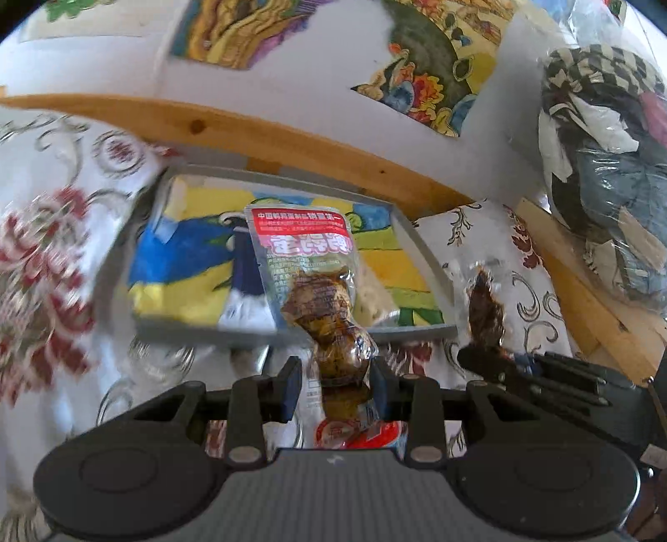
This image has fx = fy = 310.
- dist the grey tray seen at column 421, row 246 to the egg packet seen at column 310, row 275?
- 324 mm
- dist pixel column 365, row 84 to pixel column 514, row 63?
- 353 mm
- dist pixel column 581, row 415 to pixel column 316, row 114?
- 500 mm
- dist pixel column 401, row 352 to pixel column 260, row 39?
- 468 mm
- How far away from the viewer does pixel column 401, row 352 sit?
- 313 mm
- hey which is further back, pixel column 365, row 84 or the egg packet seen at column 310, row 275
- pixel column 365, row 84
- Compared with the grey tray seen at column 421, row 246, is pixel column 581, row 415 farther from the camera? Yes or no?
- no
